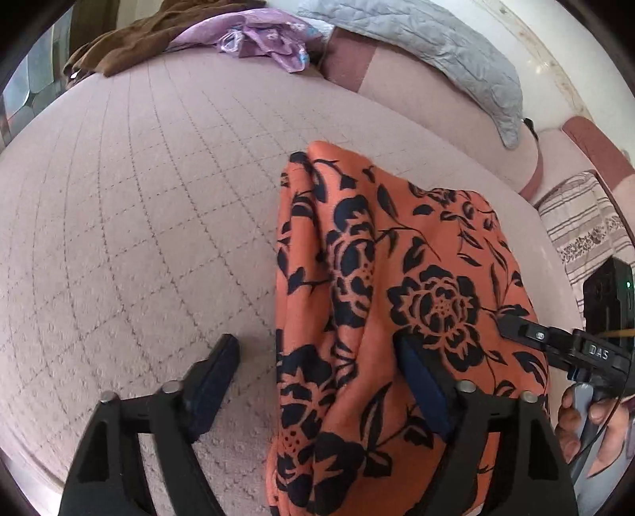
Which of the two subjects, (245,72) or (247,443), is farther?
(245,72)

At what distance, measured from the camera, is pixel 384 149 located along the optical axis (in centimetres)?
29.4

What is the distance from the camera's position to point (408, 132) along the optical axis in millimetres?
371

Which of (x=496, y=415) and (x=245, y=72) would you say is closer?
(x=496, y=415)

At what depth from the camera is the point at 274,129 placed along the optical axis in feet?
0.765

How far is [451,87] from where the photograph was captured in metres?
0.350

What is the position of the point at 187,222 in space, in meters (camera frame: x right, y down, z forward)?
(-0.087, -0.033, 0.146)

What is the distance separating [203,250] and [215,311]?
0.041 meters

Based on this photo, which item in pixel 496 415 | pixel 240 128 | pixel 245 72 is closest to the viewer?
pixel 496 415

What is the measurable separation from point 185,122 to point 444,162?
1.310 feet

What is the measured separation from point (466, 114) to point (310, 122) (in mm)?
411

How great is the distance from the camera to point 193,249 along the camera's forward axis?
0.139 meters

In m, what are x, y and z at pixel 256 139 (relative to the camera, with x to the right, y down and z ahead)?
(-0.060, -0.132, 0.214)

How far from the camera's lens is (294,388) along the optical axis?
10.3 centimetres

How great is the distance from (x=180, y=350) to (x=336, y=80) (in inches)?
20.98

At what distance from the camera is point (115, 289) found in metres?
0.109

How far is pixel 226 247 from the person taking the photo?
147 mm
